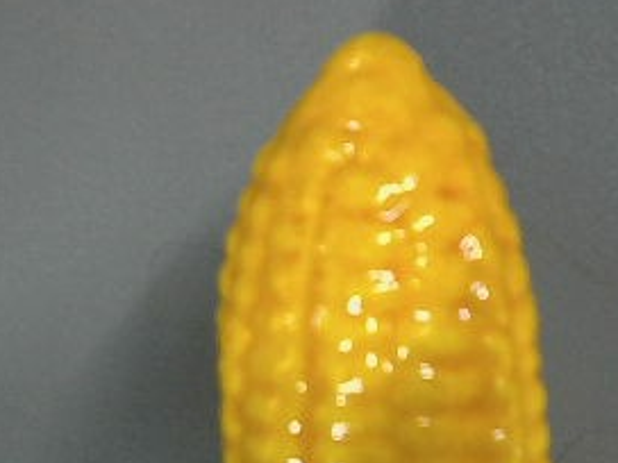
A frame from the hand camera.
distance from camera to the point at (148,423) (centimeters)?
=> 20.2
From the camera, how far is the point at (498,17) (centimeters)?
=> 18.8
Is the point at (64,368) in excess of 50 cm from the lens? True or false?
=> false
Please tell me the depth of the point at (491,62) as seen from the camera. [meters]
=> 0.189
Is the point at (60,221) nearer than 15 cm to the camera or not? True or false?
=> false
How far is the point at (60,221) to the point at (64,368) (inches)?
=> 1.1
